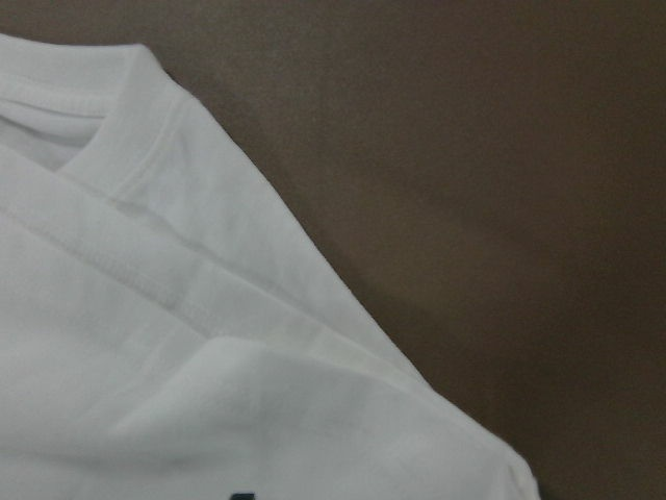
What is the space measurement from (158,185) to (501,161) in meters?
0.12

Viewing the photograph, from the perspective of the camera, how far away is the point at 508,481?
0.15 meters

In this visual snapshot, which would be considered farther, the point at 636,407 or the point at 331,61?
the point at 331,61

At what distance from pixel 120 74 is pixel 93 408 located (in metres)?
0.13

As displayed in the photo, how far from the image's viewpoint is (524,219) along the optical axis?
0.521 ft

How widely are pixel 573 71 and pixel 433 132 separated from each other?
0.05m

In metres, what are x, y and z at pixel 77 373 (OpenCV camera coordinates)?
(-0.096, 0.047, 0.179)

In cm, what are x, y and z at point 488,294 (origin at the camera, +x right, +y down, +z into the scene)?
(5.1, 1.5, 15.9)

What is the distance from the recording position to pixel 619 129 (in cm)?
15.5

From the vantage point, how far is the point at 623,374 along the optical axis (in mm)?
151

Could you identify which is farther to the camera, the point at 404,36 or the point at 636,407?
the point at 404,36

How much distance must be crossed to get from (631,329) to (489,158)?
7.0 cm

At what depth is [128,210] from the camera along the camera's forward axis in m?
0.18

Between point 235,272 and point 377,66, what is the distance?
8.9 cm

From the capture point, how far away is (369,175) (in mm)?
168

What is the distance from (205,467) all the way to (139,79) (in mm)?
146

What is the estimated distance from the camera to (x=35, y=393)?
0.18 meters

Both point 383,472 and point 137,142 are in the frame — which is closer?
point 383,472

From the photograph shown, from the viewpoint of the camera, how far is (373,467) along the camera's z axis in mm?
160

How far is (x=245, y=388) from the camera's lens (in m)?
0.17

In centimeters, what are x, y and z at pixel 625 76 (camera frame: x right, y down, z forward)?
(9.5, -5.6, 15.6)
